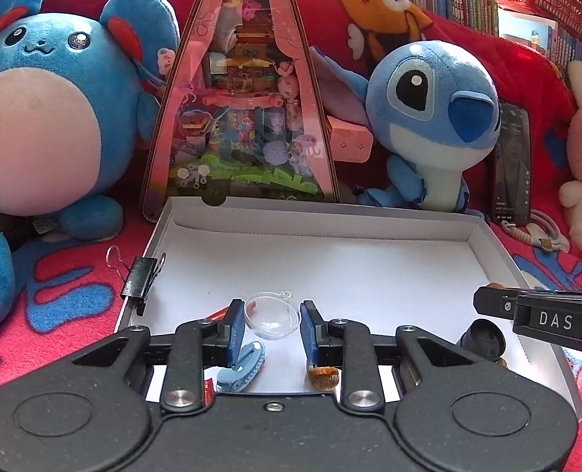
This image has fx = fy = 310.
Distance of the blue round plush at (28, 114) relative to pixel (314, 373)? In inches, please. A rough figure will do. Answer: Roughly 10 in
Camera-to-blue round plush at (28, 114) range? In inches, please. A rough figure will do. Answer: Roughly 6 in
What is the distance between the camera and the black binder clip at (141, 277)? In inches, please. A rough figure will do. Answer: Roughly 7 in
How far does the camera sit from the white shallow box at (317, 215)? In inches, please. A rough figure will do. Answer: Roughly 10 in
Report the depth value at the pink triangular toy house at (242, 105). In inches, please. A rough figure will do. Answer: Roughly 9 in
